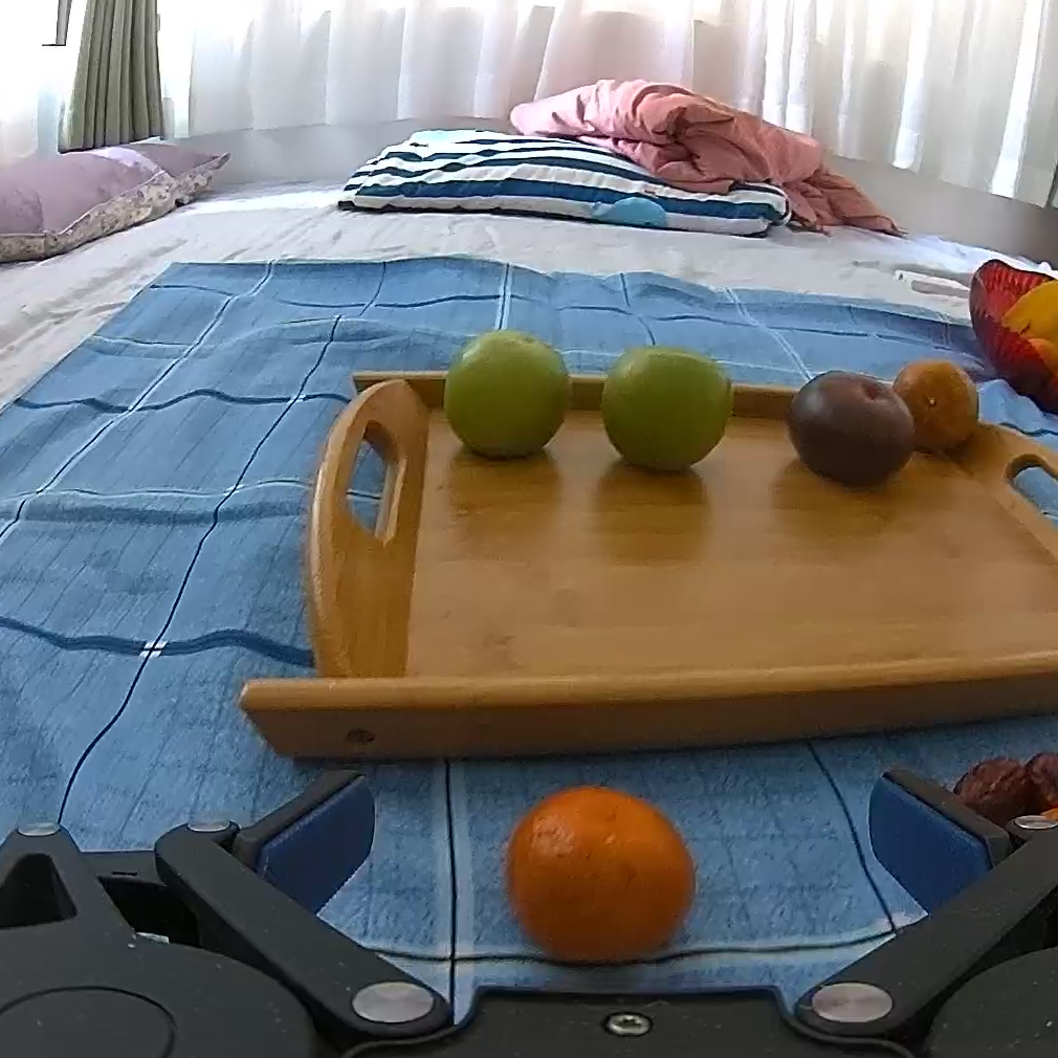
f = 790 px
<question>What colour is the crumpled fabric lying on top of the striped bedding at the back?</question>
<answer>Pink</answer>
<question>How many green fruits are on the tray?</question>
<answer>Two</answer>
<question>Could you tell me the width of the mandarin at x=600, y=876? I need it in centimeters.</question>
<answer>around 4.1 cm</answer>
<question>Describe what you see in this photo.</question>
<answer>A wooden tray holding some fruit sits on a blue checked cloth spread over a bed, with an orange citrus fruit in front of it between the open jaws of a gripper. Part of a red bowl with something yellow in it shows at the right edge. Behind are a purple pillow, striped bedding, crumpled pink fabric and white curtains.</answer>
